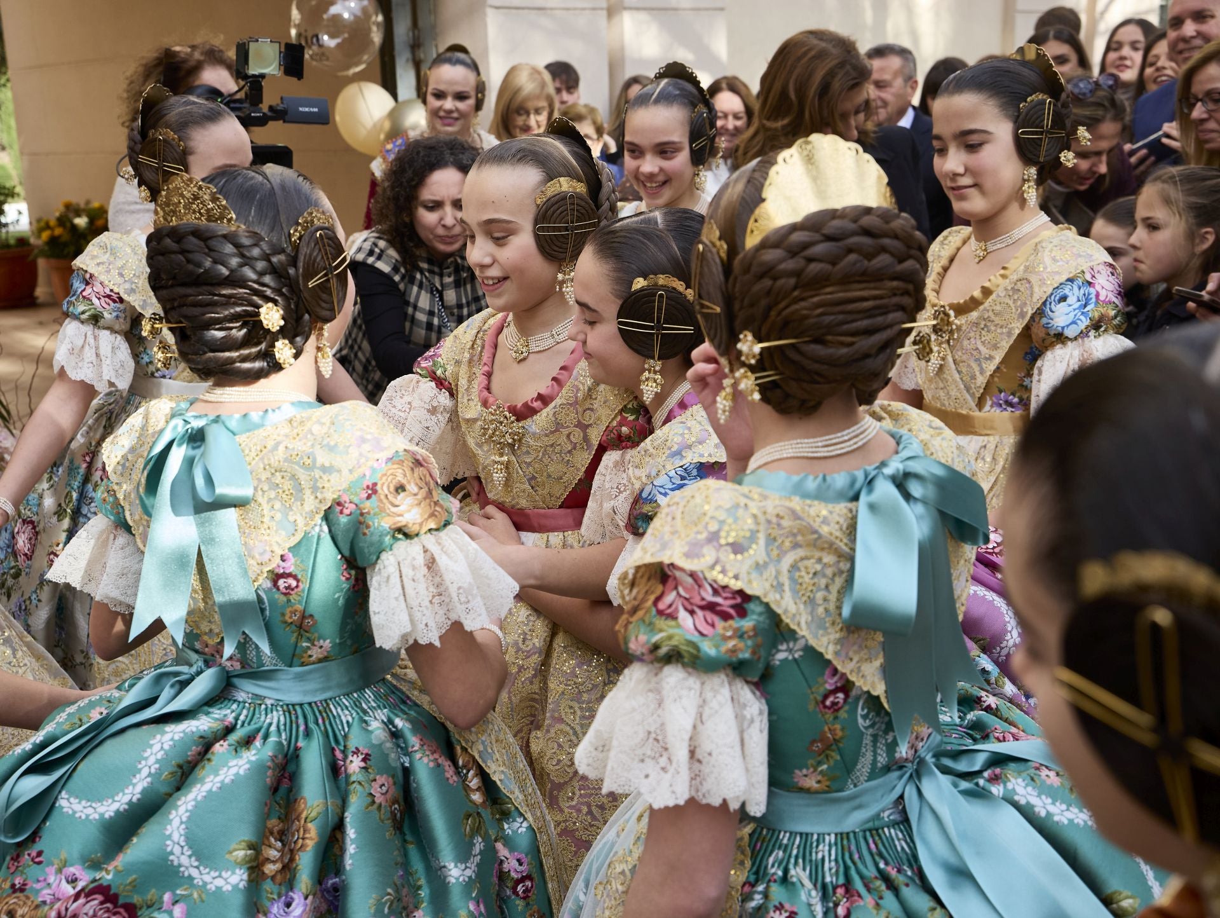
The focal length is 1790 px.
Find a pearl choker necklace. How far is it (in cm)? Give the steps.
Location: (816, 445)
Opposite edges: (746, 466), (880, 428)
Apparent span = √((880 − 746)² + (466 − 428)²) = 139 px
Physical span ≈ 14.1 cm
Distance = focal length × physical span ÷ apparent span = 1790 × 14.1 ÷ 139 = 181.6 cm
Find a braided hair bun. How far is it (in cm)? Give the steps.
Location: (813, 293)
Opposite edges: (705, 237), (900, 342)
Apparent span = √((900 − 705)² + (342 − 237)²) = 221 px
Physical span ≈ 21.6 cm
Distance = focal length × physical span ÷ apparent span = 1790 × 21.6 ÷ 221 = 175.0 cm
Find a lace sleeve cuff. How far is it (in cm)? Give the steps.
Location: (681, 739)
Opposite edges: (591, 729), (766, 749)
Apparent span = √((766 − 591)² + (749 − 729)²) = 176 px
Physical span ≈ 16.5 cm
Distance = focal length × physical span ÷ apparent span = 1790 × 16.5 ÷ 176 = 167.8 cm
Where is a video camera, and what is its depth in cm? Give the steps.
Location: (251, 100)
Opposite edges: (245, 39), (290, 168)
Apparent span = √((290 − 245)² + (168 − 39)²) = 137 px
Physical span ≈ 27.0 cm
Distance = focal length × physical span ÷ apparent span = 1790 × 27.0 ÷ 137 = 352.8 cm
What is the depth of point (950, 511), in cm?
180.5
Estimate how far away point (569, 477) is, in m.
2.595
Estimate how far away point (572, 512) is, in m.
2.615
